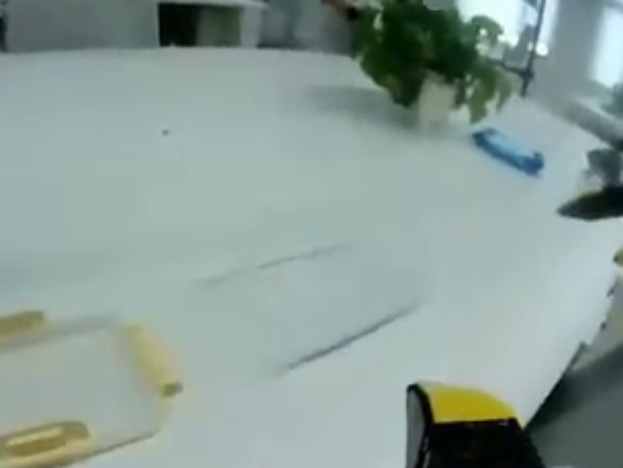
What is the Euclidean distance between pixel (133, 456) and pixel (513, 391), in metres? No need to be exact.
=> 0.32
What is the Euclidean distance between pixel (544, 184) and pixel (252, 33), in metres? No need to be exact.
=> 2.64
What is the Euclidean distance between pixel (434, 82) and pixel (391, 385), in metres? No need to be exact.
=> 0.68
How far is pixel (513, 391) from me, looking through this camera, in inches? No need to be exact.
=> 14
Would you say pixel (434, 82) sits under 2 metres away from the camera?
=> yes
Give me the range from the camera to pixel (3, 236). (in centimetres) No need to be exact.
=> 33
